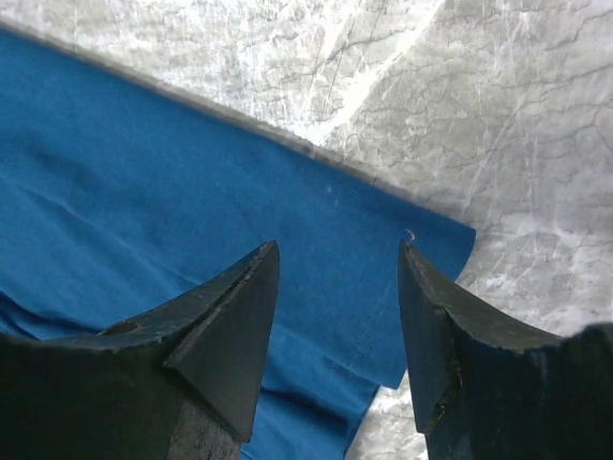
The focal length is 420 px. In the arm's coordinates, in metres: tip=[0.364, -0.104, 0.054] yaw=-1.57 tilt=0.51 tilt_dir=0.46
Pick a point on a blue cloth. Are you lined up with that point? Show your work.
Blue cloth: at (134, 196)
Where the gripper would land: (362, 206)
Error right in the picture ~ -0.119 m
Error up in the picture ~ -0.007 m (measured in the arm's xy plane; from this camera angle, the point appears above the landing spot)
Picture right, in the arm's axes = (cos(yaw), sin(yaw)) = (cos(-1.57), sin(-1.57)) = (0.001, -1.000)
Picture up, in the arm's axes = (-sin(yaw), cos(yaw)) = (1.000, 0.001)
Move = error right * picture right + error up * picture up = -0.119 * (0.001, -1.000) + (-0.007) * (1.000, 0.001) = (-0.007, 0.119) m
Target = tip + move = (0.364, -0.104) + (-0.007, 0.119) = (0.357, 0.015) m
Distance to move = sqrt((-0.007)**2 + 0.119**2) = 0.119 m
Lined up (within 0.02 m)? 0.119 >= 0.02, so no
